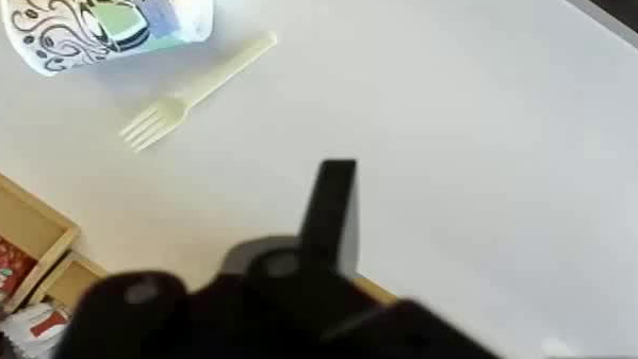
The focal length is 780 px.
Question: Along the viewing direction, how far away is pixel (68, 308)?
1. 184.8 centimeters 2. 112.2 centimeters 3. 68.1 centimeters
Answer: 3.

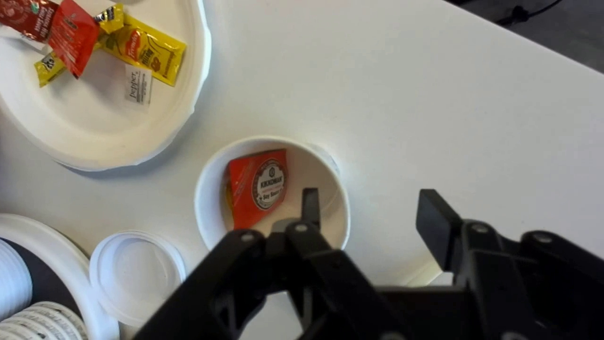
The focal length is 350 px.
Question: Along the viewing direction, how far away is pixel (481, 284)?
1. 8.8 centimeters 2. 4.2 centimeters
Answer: 1.

